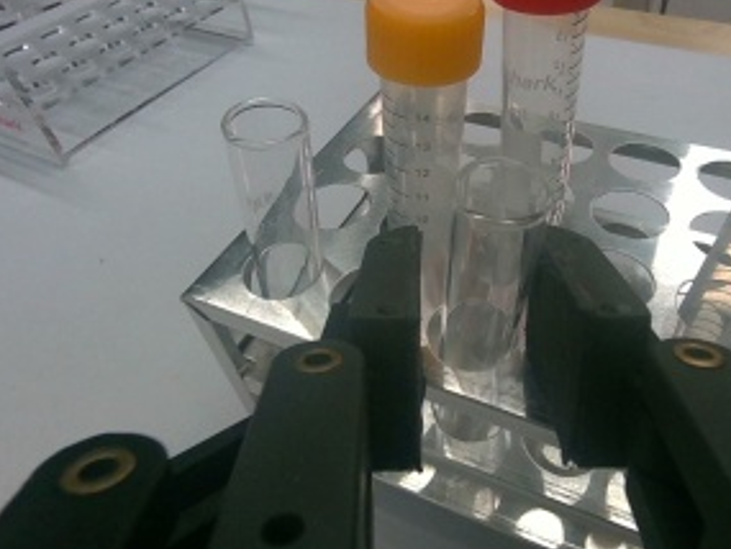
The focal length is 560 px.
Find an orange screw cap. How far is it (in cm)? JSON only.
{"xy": [421, 11], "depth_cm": 9.1}
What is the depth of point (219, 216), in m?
0.26
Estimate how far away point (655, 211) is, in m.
0.14
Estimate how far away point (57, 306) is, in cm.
22.0
